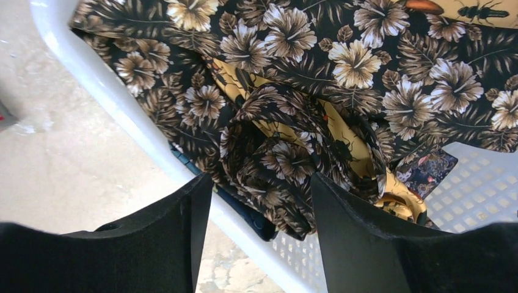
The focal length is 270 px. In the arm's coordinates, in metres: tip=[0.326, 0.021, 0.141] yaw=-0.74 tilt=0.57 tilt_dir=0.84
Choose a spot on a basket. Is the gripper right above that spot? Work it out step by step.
Basket: pixel (115, 101)
Going straight down, the gripper lands at: (261, 162)
Gap right in the image ~ -0.087 m
Gap up in the image ~ 0.040 m
Image right, in the arm's axes = (cos(yaw), sin(yaw)) = (cos(-0.74), sin(-0.74)) = (0.738, -0.674)
Image up, in the arm's axes = (-sin(yaw), cos(yaw)) = (0.674, 0.738)
Move = gap right * image right + gap up * image up = -0.087 * (0.738, -0.674) + 0.040 * (0.674, 0.738) = (-0.037, 0.088) m
Target = tip + move = (0.326, 0.021) + (-0.037, 0.088) = (0.289, 0.109) m
Distance to move = sqrt((-0.037)**2 + 0.088**2) = 0.095 m
Lined up (within 0.02 m)? 0.095 >= 0.02, so no
